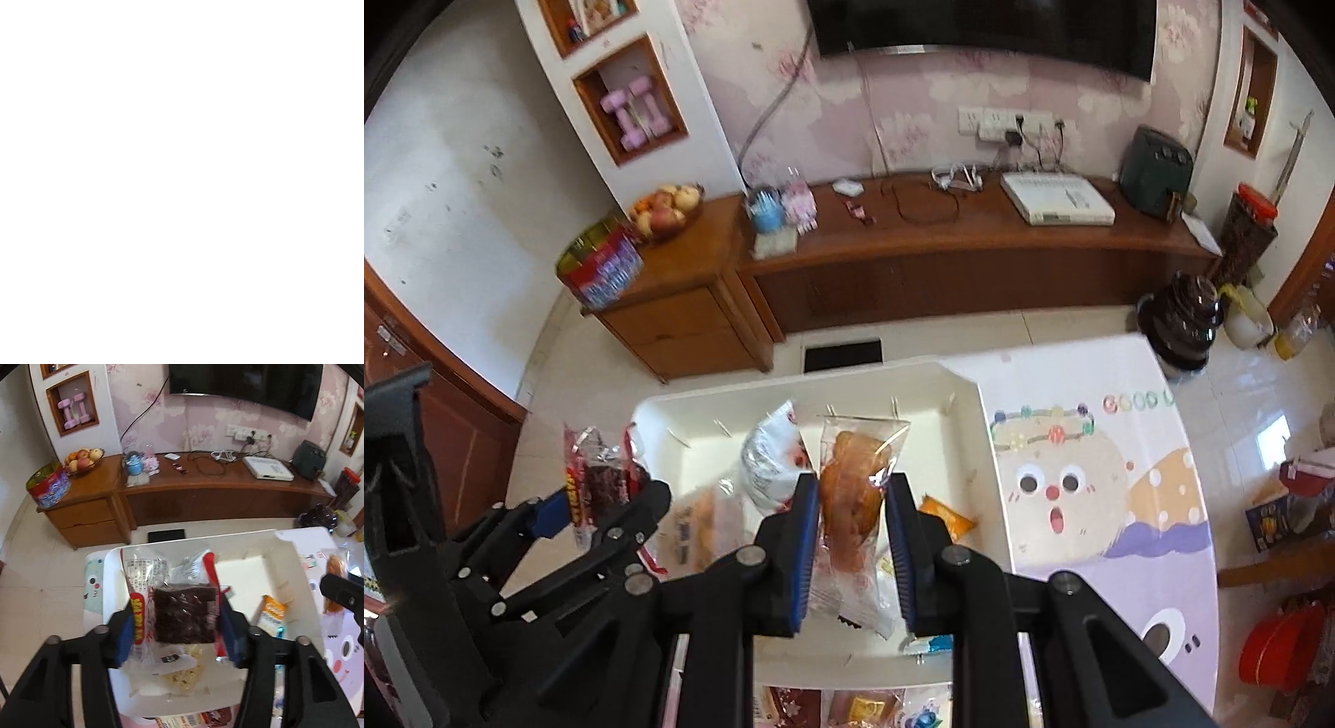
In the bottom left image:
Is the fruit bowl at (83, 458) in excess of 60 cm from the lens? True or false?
True
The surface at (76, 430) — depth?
73.0 cm
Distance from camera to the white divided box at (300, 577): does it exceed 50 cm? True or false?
False
